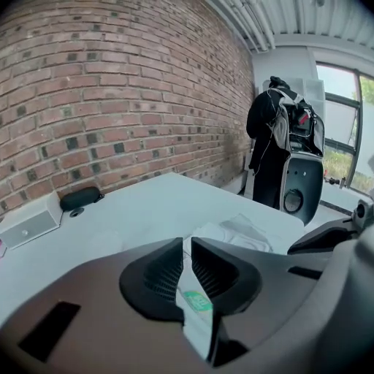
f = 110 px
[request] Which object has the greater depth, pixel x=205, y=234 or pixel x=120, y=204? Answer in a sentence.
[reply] Pixel x=120, y=204 is deeper.
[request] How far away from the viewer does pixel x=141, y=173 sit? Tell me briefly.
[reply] Close to 51.7 cm.
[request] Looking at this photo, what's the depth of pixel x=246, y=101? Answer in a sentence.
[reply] That's 120.0 cm.
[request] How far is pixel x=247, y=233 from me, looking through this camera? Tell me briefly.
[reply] 17.5 cm, roughly.
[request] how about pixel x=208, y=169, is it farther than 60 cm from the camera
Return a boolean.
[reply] True
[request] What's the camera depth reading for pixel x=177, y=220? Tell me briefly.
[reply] About 26.7 cm.
